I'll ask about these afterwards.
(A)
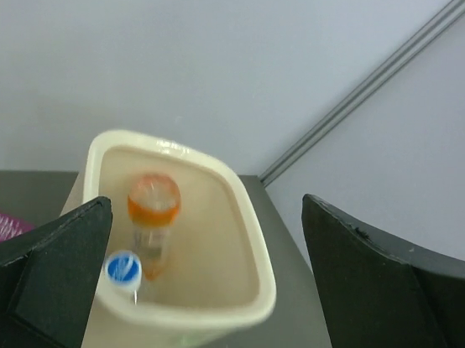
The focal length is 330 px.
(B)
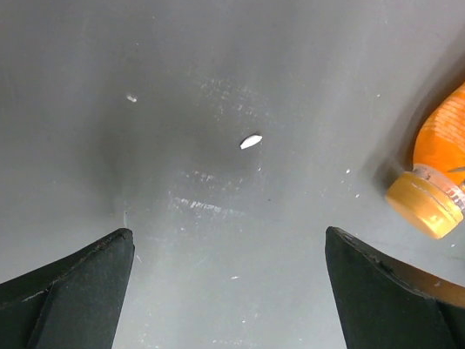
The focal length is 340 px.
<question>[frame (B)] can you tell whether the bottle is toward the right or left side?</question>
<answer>Right.</answer>
